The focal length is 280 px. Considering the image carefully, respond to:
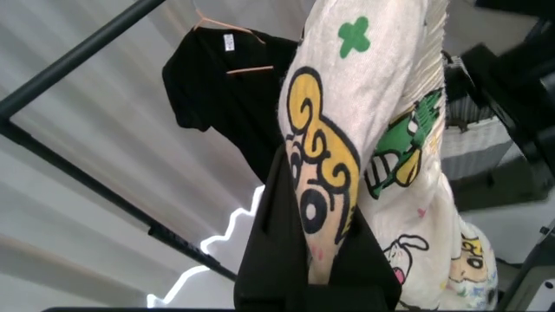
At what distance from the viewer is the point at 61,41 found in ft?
2.862

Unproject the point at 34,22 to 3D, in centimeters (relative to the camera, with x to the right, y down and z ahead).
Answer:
(-68.7, -39.0, 80.8)

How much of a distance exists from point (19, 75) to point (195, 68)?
613 millimetres

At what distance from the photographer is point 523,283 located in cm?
34.6

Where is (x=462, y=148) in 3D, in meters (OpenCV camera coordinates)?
(0.589, -0.027, 0.869)

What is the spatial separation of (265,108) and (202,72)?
173mm

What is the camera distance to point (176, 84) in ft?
2.276

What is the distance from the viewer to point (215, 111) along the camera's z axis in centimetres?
74.0

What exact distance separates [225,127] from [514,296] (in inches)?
26.16

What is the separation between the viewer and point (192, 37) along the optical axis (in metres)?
0.602

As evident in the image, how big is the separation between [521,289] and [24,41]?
4.049ft

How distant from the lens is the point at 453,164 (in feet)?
3.064

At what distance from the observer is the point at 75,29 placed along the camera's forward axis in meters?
0.877

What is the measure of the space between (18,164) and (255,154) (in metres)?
0.723

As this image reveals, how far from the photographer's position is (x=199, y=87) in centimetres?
68.9

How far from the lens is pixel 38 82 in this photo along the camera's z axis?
1.463 ft

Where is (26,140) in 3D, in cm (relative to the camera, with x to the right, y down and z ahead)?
(-41.0, -2.7, 46.6)

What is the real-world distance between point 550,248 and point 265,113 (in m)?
0.572
